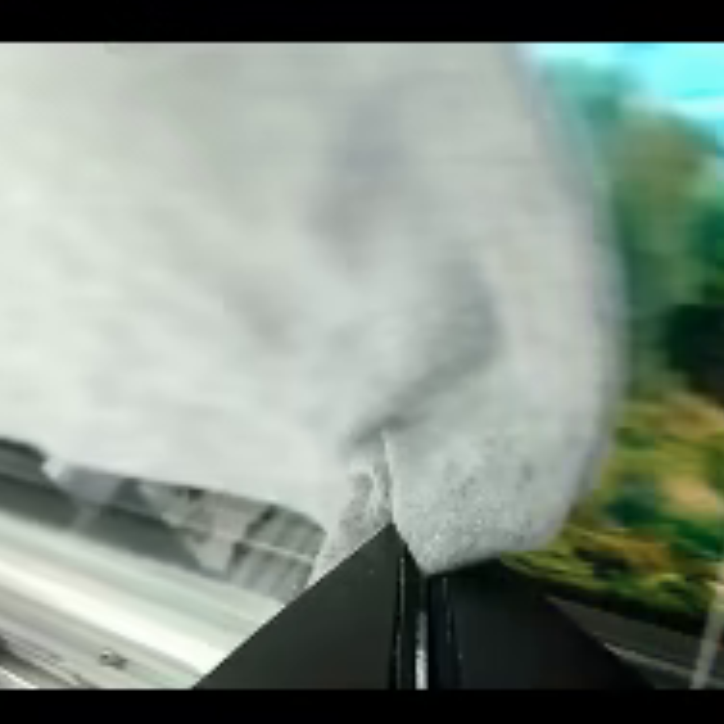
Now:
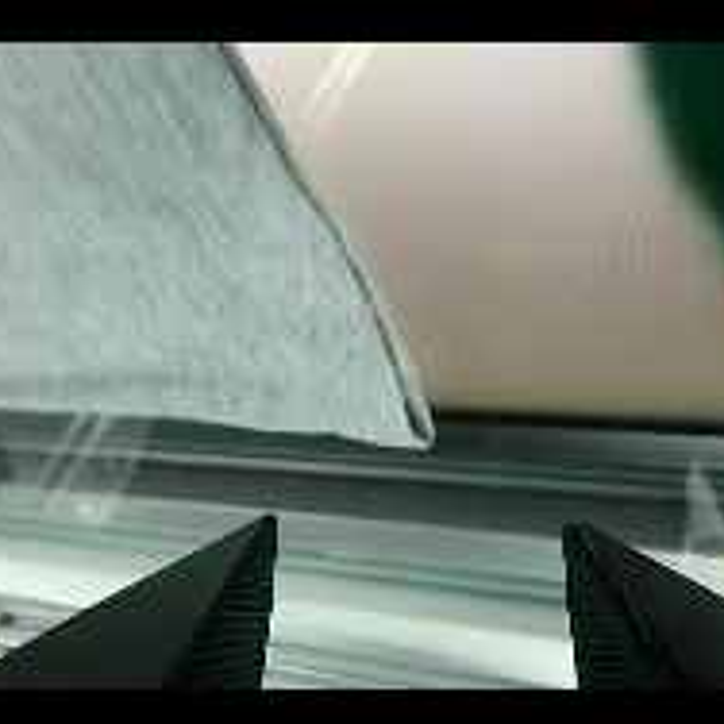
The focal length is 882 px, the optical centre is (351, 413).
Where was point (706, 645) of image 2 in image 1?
on the gripper
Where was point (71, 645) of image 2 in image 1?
on the gripper
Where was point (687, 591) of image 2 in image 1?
on the gripper
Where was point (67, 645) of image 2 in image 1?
on the gripper
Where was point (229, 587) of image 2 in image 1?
on the gripper
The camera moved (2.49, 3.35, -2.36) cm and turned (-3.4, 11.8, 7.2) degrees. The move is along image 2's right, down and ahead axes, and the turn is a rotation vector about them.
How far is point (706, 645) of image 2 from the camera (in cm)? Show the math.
In image 1: it moves with the camera, so can't triangulate
Depth ≈ 11.0 cm
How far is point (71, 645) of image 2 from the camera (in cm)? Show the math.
In image 1: it moves with the camera, so can't triangulate
Depth ≈ 11.0 cm
